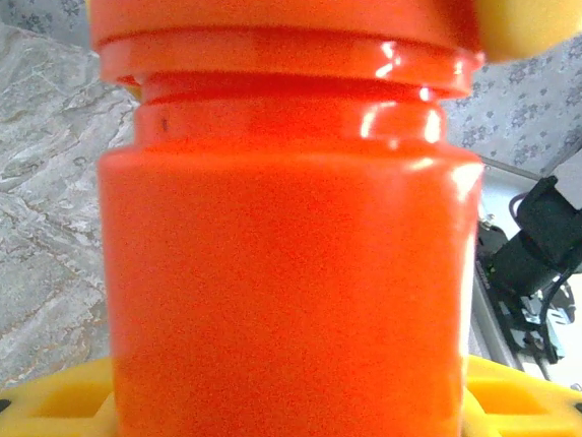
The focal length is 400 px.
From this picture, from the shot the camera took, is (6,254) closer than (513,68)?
Yes

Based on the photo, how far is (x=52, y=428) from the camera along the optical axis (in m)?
0.057

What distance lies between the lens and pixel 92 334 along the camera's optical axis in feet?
0.947

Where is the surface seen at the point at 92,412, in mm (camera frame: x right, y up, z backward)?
(-35, -34, -70)

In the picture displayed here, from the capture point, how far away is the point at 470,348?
16.15 inches

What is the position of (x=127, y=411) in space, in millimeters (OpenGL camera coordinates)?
(-24, -28, -57)

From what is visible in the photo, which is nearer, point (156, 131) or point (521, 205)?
point (156, 131)

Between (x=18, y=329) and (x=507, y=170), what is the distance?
2.563ft

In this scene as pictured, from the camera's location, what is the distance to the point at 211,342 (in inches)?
1.98

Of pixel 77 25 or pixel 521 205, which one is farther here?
pixel 77 25

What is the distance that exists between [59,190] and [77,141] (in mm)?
78

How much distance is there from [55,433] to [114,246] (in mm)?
28

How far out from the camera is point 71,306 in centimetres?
29.8

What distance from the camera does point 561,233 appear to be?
0.406 meters

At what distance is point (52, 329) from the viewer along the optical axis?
0.282 m

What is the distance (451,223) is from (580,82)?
78.2cm

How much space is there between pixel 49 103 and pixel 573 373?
25.81 inches

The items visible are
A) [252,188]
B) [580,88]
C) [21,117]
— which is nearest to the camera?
[252,188]

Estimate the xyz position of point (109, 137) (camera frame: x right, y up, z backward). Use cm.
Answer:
(-20.4, 9.1, -44.0)

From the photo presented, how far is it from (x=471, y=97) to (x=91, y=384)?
733 mm

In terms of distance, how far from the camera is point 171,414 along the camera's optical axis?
0.053 metres

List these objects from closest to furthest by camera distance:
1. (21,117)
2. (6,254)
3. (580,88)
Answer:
(6,254)
(21,117)
(580,88)

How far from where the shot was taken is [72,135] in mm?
422
